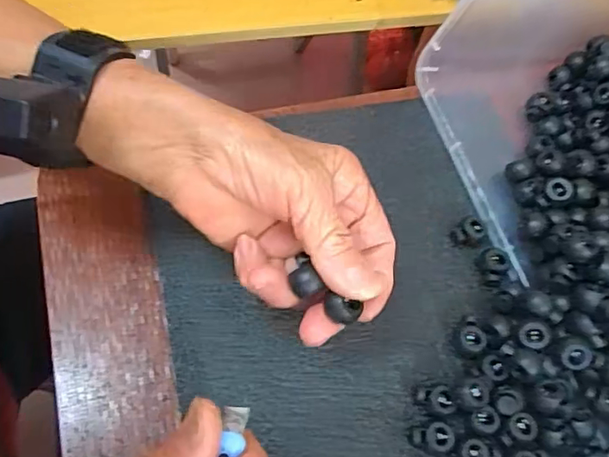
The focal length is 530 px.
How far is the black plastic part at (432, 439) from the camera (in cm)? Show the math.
Opposite edges: (409, 437), (456, 437)
Physical size ≈ 2.4 cm
Apparent size = 456 - 409 = 47 px
Depth = focal length × physical size / apparent size = 530 × 2.4 / 47 = 27.1 cm
